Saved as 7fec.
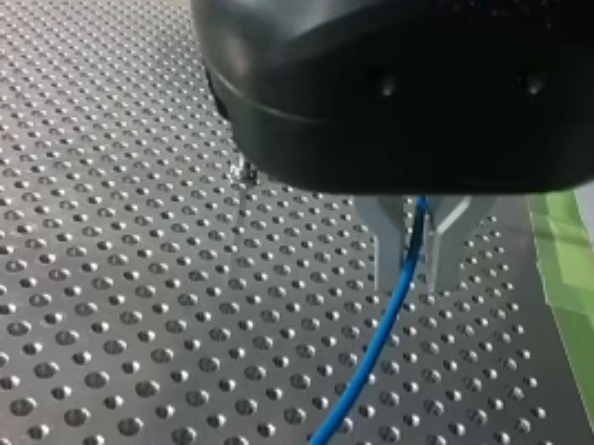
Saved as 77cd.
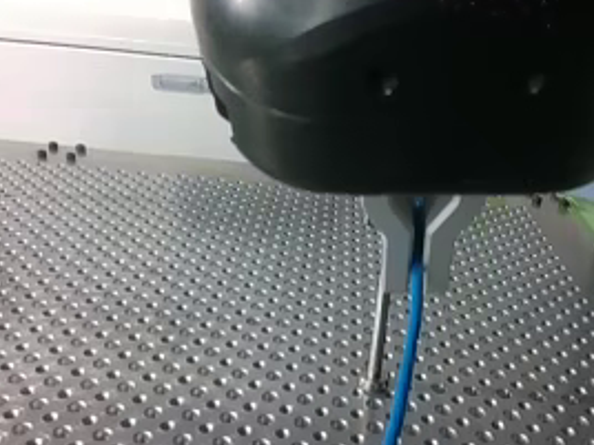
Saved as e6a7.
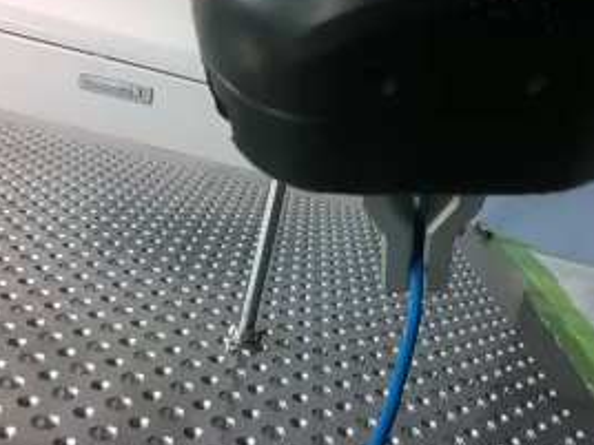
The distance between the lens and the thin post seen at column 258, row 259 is 33.2 centimetres.
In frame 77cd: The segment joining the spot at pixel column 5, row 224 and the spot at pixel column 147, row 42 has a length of 67.5 centimetres.
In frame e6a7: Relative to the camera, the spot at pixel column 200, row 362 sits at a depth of 31.0 centimetres.
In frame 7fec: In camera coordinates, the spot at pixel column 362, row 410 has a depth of 28.8 centimetres.
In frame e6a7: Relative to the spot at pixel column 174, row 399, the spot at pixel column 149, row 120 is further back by 87.7 centimetres.
